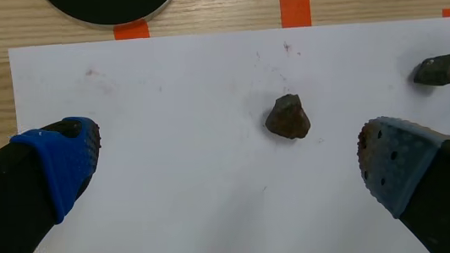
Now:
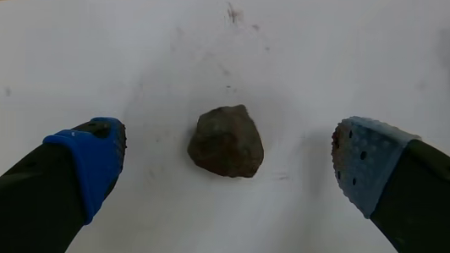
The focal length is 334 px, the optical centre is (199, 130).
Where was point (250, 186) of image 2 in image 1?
[299, 149]
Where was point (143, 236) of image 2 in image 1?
[234, 183]
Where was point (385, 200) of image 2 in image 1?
on the gripper
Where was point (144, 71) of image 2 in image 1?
[238, 77]
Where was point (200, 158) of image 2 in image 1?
[275, 124]
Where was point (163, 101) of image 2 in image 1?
[248, 95]
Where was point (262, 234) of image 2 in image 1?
[307, 182]
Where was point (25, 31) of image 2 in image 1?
[173, 54]
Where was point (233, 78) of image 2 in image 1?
[287, 82]
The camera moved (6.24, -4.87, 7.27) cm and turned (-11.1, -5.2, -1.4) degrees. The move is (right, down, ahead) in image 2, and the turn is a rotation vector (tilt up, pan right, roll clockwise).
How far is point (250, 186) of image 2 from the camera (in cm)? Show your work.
Same point in image 1: (299, 149)
Lens distortion: small
With the camera's turn undone = (299, 149) rotated by (11.1, 5.2, 1.4) degrees = (334, 86)
Shift in y = 86 − 186 = -100 px
Pixels from centre = 86 − 130 = -44 px
Depth = (focal length × move down − pixels from centre × move ahead) ÷ shift = (334 × (-4.87) − (-44) × 7.27) ÷ (-100) = (-1626.58 − (-319.88)) ÷ (-100) = -1306.7 ÷ (-100) = 13.1 cm
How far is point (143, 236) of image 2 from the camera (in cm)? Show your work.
Same point in image 1: (234, 183)
Lens distortion: small
With the camera's turn undone = (234, 183) rotated by (11.1, 5.2, 1.4) degrees = (264, 119)
Shift in x = 264 − 143 = 121 px
Pixels from centre = 264 − 199 = 65 px
Depth = (focal length × move right − pixels from centre × move ahead) ÷ shift = (334 × 6.24 − 65 × 7.27) ÷ 121 = (2084.16 − 472.55) ÷ 121 = 1611.61 ÷ 121 = 13.3 cm
